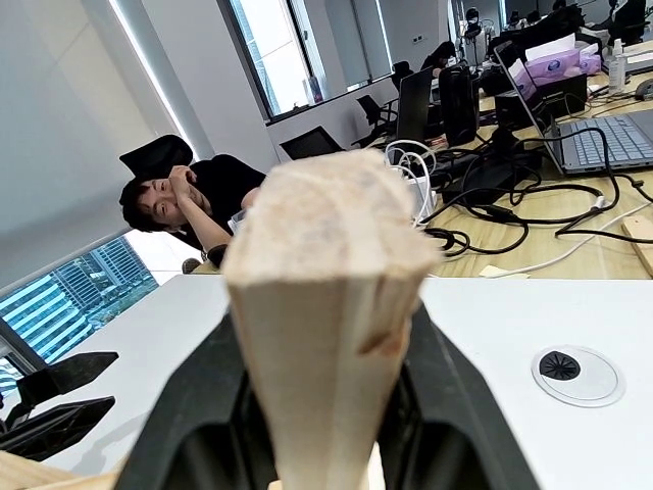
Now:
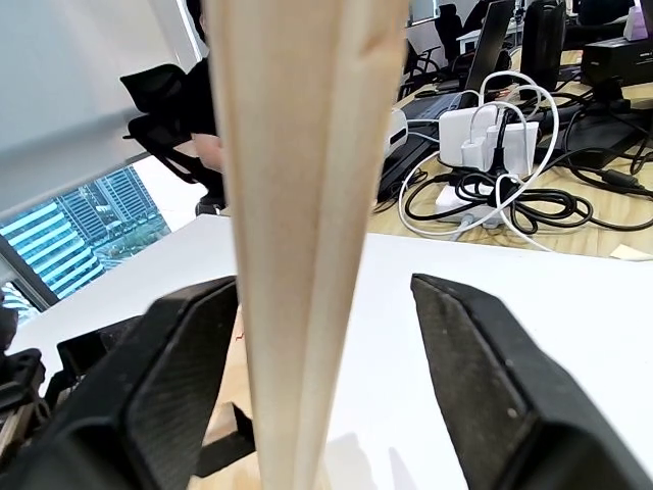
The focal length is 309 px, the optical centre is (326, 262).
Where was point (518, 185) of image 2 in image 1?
[418, 226]
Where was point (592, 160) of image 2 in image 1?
[485, 197]
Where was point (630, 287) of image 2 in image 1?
[481, 298]
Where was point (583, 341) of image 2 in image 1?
hidden
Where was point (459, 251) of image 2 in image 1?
hidden
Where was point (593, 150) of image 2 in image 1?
[481, 190]
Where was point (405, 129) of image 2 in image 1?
hidden
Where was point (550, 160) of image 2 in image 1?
[454, 201]
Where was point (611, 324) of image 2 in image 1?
[461, 327]
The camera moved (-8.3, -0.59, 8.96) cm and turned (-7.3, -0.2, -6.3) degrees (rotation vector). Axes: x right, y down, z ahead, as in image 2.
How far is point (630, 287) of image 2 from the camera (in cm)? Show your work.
In image 1: (481, 298)
Lens distortion: small
With the camera's turn undone = (481, 298) rotated by (7.3, 0.2, 6.3) degrees = (478, 275)
Shift in x = 478 - 630 = -152 px
Pixels from centre = 478 - 326 = 152 px
Depth = (focal length × move right - pixels from centre × move ahead) / shift = (309 × (-8.3) - 152 × 8.96) / (-152) = (-2564.7 - 1361.92) / (-152) = -3926.62 / (-152) = 25.8 cm
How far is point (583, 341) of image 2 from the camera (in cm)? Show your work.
In image 1: hidden, so can't triangulate
Depth ≈ 22.9 cm
